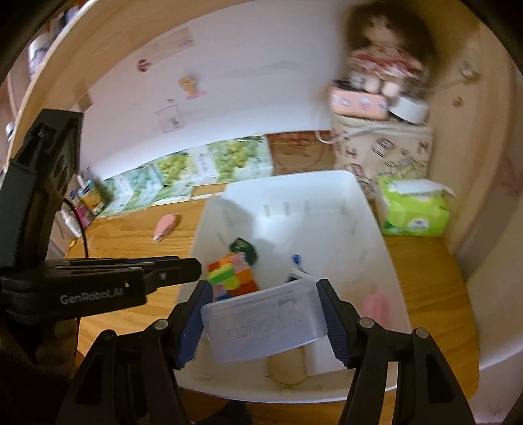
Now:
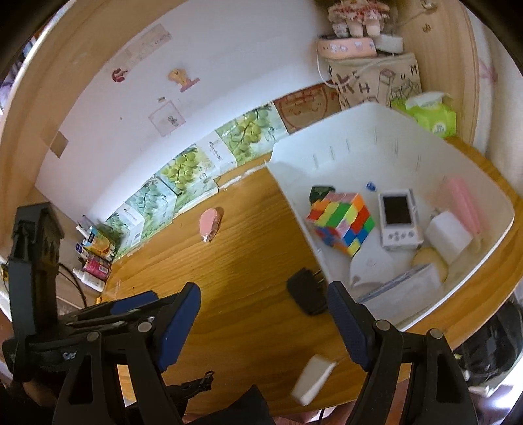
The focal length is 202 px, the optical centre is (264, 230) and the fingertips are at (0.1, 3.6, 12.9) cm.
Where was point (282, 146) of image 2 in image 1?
[234, 187]
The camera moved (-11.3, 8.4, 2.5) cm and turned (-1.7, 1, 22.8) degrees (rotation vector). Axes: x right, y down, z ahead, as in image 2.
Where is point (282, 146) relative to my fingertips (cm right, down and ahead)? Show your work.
In image 1: (234, 187)
Lens distortion: small
With the camera's turn undone = (234, 187) rotated by (1.7, -1, -22.8) degrees = (215, 197)
Parallax in x = 215 − 282 = -67 px
Pixels from centre = 215 − 264 = -49 px
Depth = (focal length × move right − pixels from centre × move ahead) / parallax = (202 × (-11.3) − (-49) × 2.5) / (-67) = (-2282.6 − (-122.5)) / (-67) = -2160.1 / (-67) = 32.2 cm
Right of the camera ≈ 3.0 cm
Down from the camera ≈ -14.4 cm
Offset = (right, down, depth) − fingertips = (3.0, -14.4, 32.2) − (0.1, 3.6, 12.9) = (2.9, -18.0, 19.3) cm
Between the fingers? no
